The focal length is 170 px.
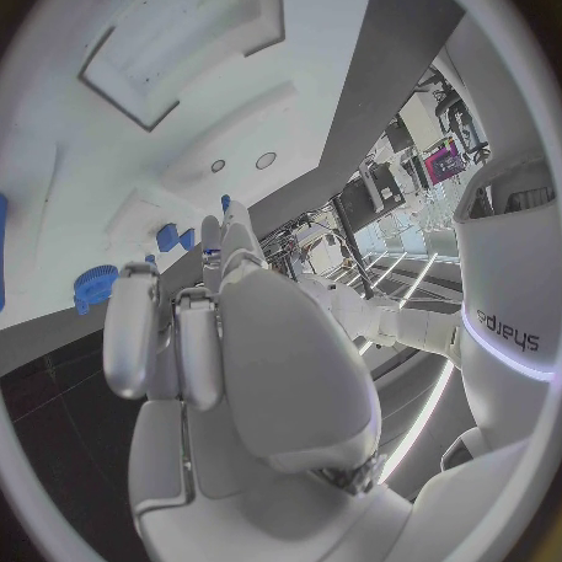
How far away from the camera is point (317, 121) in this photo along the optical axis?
127 mm

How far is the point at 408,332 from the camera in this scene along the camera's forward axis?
1.290 ft

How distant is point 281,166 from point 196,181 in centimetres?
10.1

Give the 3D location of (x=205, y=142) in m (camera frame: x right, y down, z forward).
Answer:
(-0.048, -0.073, 0.087)

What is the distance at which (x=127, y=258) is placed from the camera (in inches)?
5.65

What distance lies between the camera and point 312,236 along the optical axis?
2.899 feet

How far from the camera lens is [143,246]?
0.479 ft

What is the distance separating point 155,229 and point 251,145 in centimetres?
11.5

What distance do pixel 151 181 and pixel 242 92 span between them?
3.04 inches

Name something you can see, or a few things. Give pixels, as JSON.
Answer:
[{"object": "gear", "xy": [95, 287]}]

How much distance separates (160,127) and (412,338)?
23.05 inches

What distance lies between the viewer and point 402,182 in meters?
2.045

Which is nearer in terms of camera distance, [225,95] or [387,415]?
[225,95]

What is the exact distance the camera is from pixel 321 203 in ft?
1.765

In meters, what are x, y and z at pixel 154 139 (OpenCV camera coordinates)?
(-0.070, -0.063, 0.063)

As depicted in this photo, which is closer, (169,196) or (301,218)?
(169,196)

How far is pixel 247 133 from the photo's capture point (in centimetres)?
10.1

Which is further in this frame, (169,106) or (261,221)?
(261,221)
